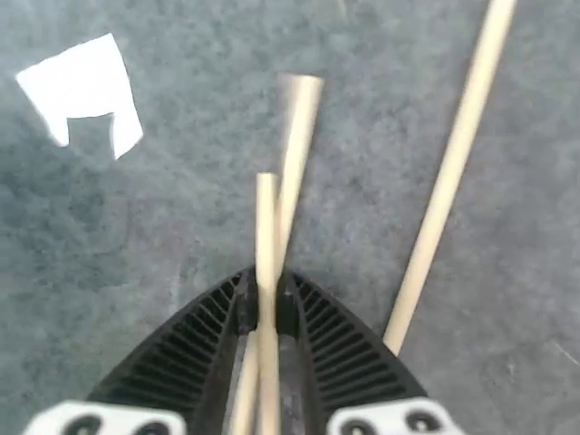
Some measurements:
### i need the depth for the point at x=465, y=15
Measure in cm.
11.1

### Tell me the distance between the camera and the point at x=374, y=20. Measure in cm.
10.9

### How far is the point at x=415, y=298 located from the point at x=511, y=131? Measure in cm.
5.7

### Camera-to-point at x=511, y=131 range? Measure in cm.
11.7

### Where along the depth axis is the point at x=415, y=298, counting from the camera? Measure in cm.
13.1

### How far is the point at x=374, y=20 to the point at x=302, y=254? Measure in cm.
6.9

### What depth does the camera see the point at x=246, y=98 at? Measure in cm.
11.6

